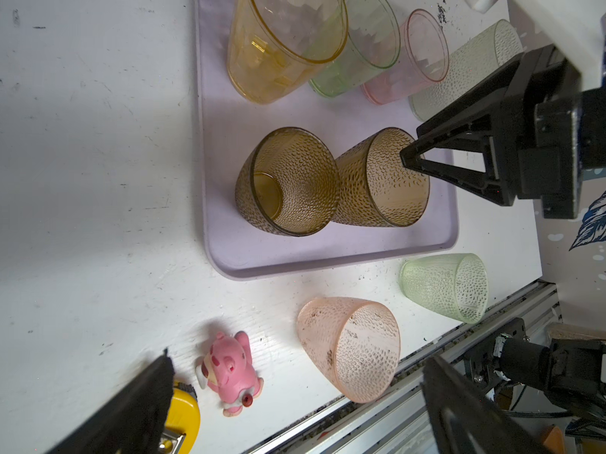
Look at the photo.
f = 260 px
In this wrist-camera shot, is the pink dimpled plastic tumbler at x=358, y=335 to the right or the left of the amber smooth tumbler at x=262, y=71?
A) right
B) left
A) right
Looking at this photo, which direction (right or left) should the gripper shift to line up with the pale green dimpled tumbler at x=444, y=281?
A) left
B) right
B) right
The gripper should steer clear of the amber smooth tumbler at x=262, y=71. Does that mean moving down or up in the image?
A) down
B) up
A) down
